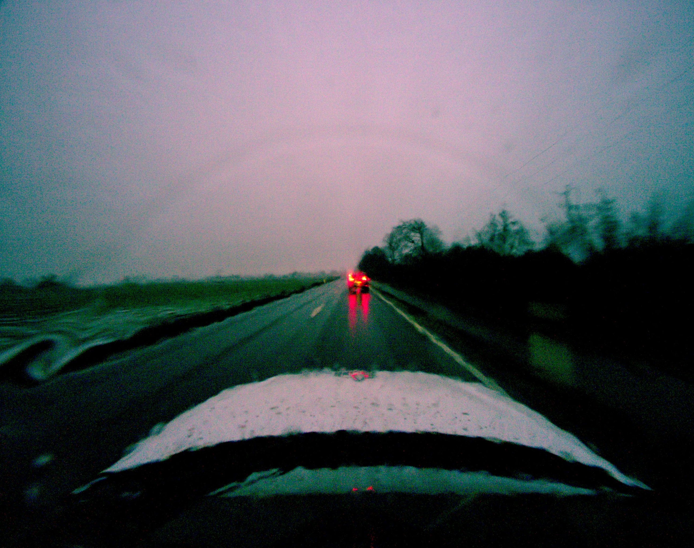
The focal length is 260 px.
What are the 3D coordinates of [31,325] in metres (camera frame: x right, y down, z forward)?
(-20.29, 3.29, 16.43)

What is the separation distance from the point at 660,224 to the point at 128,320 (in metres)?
43.7

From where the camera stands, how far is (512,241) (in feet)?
150

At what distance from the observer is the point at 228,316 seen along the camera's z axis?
37.3ft

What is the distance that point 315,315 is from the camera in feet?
33.2

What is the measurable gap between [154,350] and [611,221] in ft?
135

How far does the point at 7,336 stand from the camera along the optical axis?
42.3ft

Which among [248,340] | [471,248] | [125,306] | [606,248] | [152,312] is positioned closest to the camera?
[248,340]

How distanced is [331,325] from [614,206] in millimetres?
37254

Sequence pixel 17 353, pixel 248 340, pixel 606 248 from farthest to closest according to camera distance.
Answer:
pixel 606 248
pixel 17 353
pixel 248 340

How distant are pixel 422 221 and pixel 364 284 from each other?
68.7 ft

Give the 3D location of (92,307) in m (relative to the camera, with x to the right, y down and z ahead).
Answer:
(-28.18, 3.74, 28.26)

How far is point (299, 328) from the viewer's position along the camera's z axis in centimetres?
732

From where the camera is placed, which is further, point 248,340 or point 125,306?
point 125,306

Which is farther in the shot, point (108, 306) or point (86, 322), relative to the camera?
point (108, 306)

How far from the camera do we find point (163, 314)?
19582mm

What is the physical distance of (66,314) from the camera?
21.6m

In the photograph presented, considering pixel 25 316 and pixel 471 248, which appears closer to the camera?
pixel 471 248

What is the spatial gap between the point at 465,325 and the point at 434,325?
4.17 ft

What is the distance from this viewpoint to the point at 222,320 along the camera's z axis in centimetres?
997

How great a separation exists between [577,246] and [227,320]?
32602 millimetres

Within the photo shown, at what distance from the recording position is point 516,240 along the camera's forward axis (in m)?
45.3

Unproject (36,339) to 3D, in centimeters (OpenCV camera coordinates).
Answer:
(-1475, 307, 1214)
